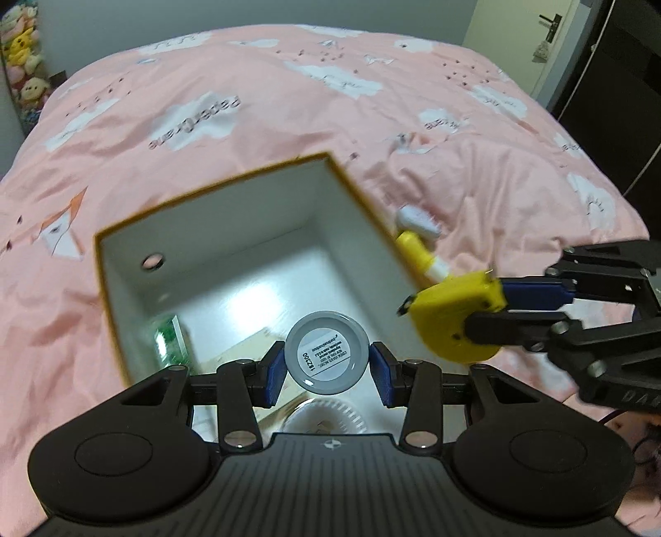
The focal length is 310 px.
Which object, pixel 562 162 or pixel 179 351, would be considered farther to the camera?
pixel 562 162

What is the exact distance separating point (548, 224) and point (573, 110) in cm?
204.1

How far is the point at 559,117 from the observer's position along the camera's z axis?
1.528m

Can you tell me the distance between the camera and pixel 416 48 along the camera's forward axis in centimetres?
86.4

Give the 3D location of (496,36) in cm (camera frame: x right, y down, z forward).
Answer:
(128.6, -186.5, 159.7)

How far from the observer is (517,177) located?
37.1 cm

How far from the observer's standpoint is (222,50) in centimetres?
48.8

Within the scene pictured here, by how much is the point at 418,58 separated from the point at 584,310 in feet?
3.118

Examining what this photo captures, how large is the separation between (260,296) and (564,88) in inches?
95.11

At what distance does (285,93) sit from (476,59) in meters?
0.873

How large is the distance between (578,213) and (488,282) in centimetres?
32.9

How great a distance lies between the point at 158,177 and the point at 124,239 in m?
0.229

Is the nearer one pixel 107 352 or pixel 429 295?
pixel 429 295

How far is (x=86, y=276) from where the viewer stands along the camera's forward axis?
0.259m

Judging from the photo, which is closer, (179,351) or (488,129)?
(179,351)

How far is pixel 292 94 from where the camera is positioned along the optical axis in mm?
468

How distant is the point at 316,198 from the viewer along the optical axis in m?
0.316

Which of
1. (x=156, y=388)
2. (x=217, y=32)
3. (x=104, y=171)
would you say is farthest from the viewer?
(x=217, y=32)

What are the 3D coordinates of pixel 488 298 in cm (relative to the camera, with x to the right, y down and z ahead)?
(7.9, 1.1, 14.1)

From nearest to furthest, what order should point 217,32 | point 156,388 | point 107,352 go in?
point 156,388
point 107,352
point 217,32

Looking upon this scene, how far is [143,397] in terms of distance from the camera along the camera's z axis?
7.1 cm

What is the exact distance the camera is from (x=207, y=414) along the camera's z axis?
0.788 feet

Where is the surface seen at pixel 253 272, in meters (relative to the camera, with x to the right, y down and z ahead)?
(-0.082, -0.004, 0.315)
